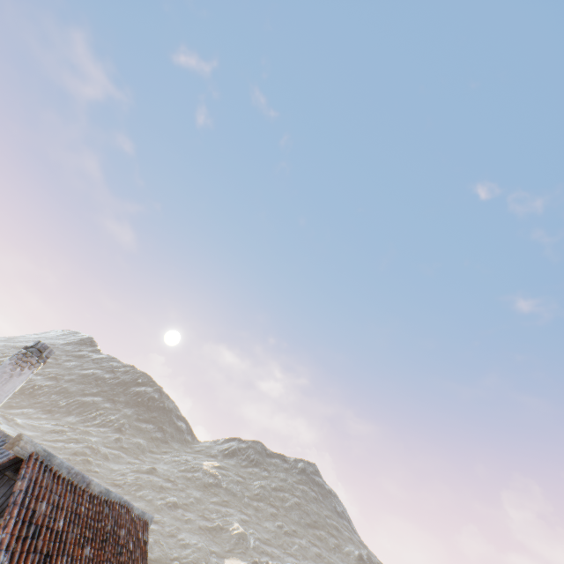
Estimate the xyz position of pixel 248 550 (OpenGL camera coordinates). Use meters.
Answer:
(-5.93, -46.89, -49.28)

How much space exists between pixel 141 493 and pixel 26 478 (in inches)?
2398

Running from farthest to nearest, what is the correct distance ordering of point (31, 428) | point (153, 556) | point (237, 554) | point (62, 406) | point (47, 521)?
point (62, 406) → point (31, 428) → point (237, 554) → point (153, 556) → point (47, 521)

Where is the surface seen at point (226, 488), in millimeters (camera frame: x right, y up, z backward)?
(-14077, -51984, -70938)

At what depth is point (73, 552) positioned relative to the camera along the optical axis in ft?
21.7

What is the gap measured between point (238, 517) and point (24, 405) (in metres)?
62.7

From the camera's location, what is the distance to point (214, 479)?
71.8 metres

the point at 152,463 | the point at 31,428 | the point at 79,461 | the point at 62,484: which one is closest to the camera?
the point at 62,484

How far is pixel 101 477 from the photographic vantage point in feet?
172

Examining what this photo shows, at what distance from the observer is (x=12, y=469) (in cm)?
602

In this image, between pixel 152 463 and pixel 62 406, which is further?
pixel 62 406

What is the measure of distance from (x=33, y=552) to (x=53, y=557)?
651mm

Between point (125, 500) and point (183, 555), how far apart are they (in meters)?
43.8

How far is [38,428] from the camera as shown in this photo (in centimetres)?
6181

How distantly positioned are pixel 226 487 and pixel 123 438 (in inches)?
1183

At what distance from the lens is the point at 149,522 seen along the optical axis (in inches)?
437

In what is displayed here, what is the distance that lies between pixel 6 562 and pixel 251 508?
3178 inches

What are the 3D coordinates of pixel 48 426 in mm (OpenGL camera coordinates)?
(-53670, -33253, -64688)

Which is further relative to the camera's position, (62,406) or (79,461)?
(62,406)

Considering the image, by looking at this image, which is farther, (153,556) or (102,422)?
(102,422)

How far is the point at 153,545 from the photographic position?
37.5 metres

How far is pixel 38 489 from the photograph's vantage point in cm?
602

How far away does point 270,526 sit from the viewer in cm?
6344
